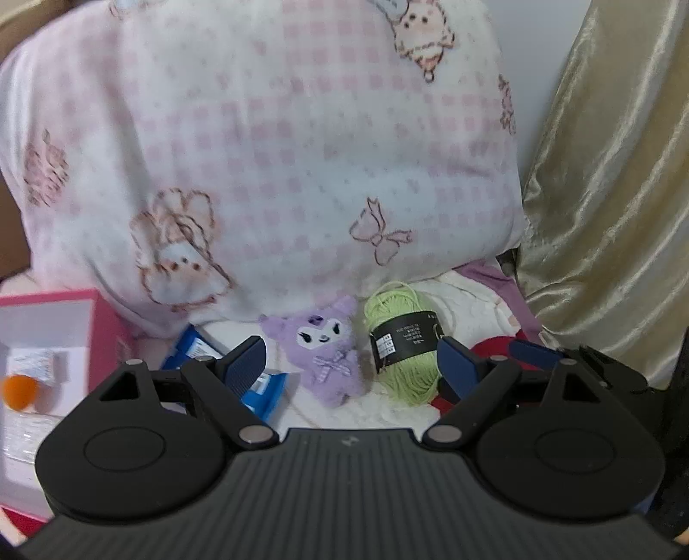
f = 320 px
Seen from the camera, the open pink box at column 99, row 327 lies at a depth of 21.3 cm.
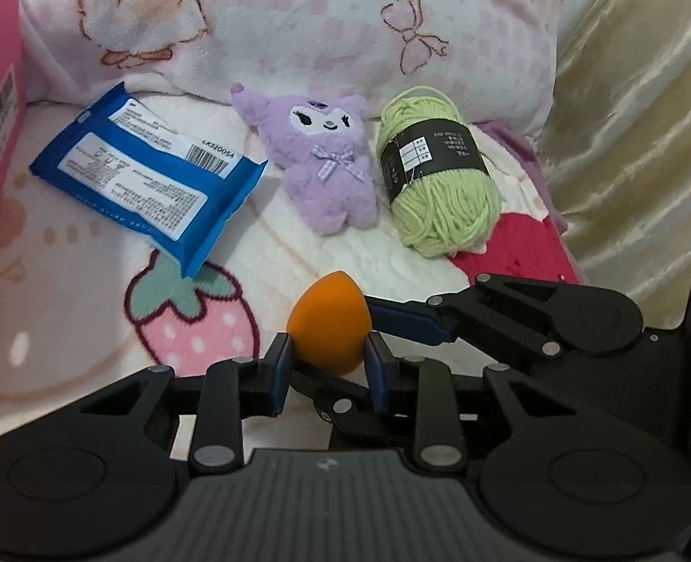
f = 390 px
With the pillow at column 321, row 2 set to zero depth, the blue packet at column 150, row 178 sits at -4.4 cm.
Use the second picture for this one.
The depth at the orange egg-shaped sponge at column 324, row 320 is 16.3 cm.
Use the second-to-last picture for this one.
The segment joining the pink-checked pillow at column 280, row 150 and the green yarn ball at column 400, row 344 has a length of 21.8 cm.
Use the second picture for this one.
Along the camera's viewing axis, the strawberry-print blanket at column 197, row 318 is 18.5 cm out.
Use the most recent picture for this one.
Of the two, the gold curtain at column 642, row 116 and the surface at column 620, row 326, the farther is the gold curtain at column 642, row 116.
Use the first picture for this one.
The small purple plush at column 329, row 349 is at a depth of 31.0 cm.
